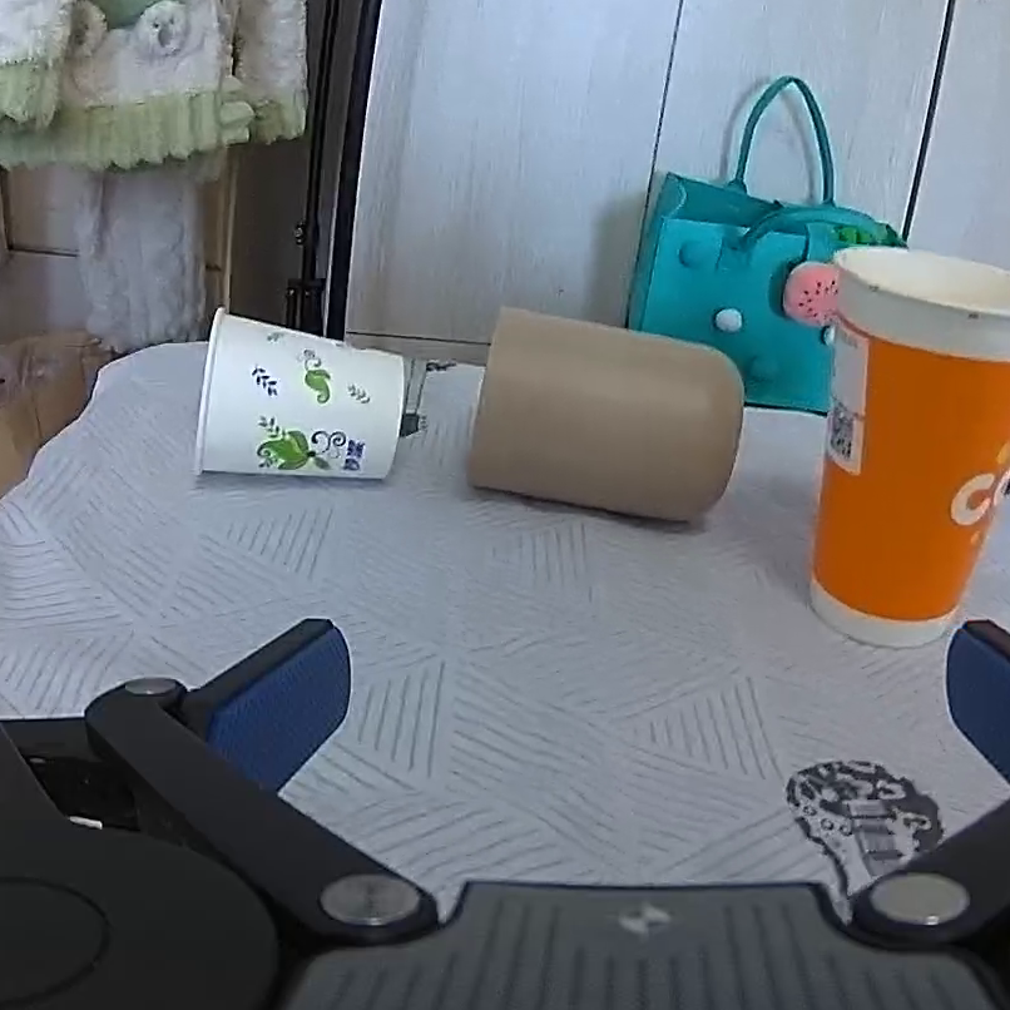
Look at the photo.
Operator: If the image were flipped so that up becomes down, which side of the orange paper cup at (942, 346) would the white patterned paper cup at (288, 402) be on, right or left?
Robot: left
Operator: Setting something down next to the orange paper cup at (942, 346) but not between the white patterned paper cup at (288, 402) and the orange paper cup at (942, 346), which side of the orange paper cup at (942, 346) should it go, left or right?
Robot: right
